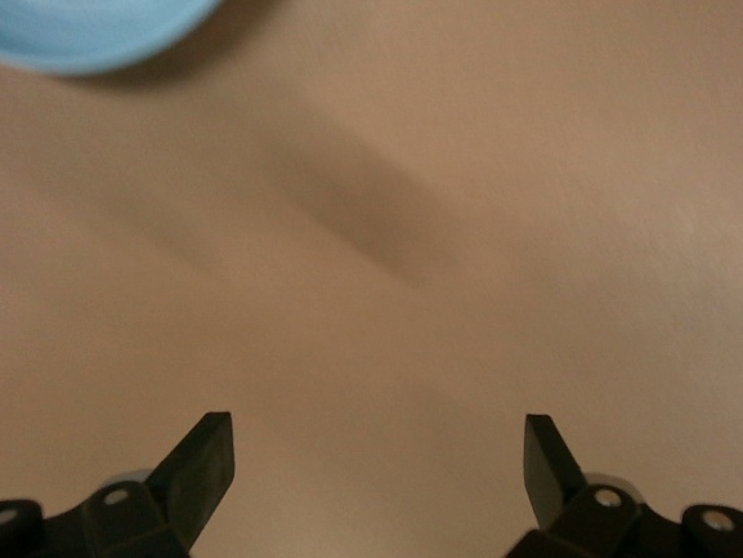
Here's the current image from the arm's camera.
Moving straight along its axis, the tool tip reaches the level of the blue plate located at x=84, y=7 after 5.9 centimeters.
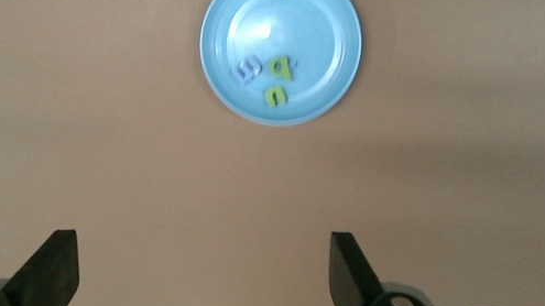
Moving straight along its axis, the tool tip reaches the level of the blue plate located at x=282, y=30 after 39.3 centimeters.
